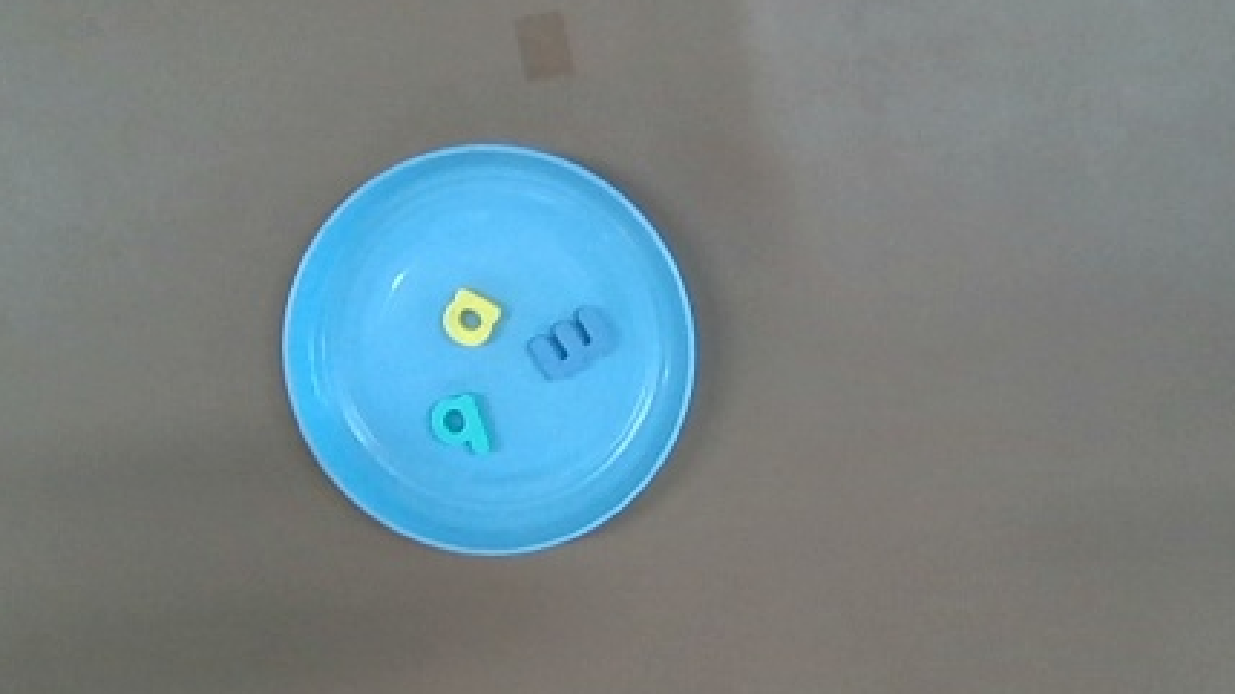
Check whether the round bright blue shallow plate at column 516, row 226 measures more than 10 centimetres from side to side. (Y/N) Y.
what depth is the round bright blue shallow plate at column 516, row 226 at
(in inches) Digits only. 21.5
